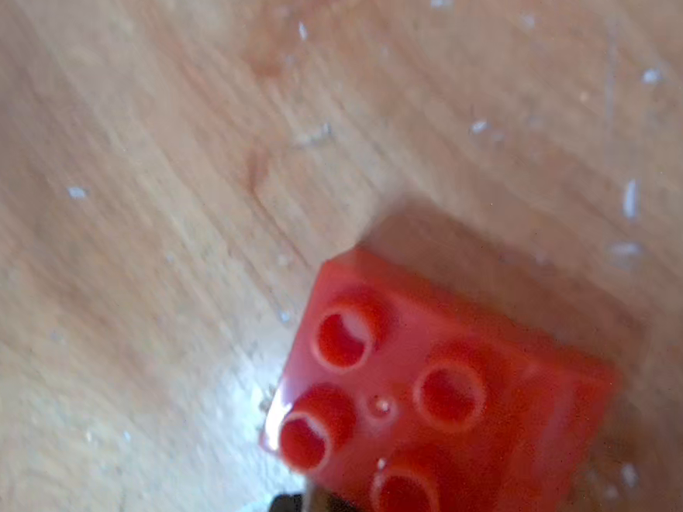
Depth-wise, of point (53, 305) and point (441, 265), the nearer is point (441, 265).
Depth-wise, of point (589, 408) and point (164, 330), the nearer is point (589, 408).
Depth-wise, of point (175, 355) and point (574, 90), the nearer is point (574, 90).
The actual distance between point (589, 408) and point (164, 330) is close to 0.084 meters.
